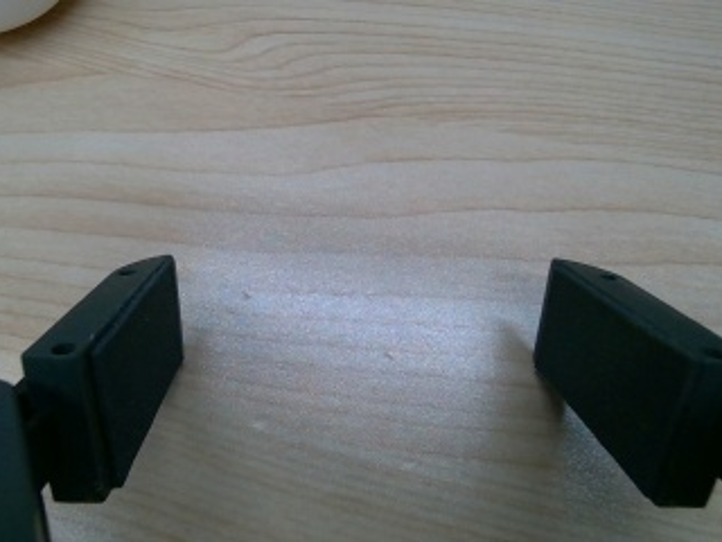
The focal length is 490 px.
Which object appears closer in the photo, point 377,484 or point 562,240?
point 377,484

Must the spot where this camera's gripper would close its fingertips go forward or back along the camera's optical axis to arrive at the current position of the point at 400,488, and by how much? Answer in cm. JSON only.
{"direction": "back", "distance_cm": 2.3}

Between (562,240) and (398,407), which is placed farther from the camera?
(562,240)

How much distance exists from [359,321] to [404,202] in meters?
0.034

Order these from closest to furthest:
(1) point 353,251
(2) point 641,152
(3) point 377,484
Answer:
(3) point 377,484 < (1) point 353,251 < (2) point 641,152

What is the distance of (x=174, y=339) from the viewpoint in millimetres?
85

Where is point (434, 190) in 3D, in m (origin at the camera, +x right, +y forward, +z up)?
(0.018, 0.123, 0.020)

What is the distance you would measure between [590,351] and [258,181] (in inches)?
3.21

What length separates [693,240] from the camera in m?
0.122

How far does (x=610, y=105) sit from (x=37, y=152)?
0.512 feet

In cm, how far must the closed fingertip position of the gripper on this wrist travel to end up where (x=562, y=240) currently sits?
5.0

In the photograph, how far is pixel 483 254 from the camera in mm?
116

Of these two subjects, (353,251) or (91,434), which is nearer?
(91,434)

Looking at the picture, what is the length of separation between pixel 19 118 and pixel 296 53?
3.13 inches

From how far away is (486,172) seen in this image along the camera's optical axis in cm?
12.8

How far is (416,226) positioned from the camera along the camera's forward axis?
118 mm

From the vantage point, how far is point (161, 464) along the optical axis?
88 millimetres

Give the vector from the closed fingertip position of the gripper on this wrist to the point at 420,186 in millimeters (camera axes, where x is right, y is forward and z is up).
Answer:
(15, 11, 28)

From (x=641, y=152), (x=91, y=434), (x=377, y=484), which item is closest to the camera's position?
(x=91, y=434)

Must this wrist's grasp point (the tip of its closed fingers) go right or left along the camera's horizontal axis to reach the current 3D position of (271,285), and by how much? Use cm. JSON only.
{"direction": "left", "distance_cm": 1.9}

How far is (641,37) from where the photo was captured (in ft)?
0.521

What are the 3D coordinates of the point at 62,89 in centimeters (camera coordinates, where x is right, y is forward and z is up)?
(-8.4, 13.1, 5.1)

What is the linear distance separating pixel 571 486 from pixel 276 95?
0.116 m

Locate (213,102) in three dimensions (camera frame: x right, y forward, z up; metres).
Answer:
(-0.041, 0.132, 0.046)

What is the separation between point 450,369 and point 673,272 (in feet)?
0.193

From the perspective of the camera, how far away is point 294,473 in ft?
0.295

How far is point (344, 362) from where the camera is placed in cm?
10.1
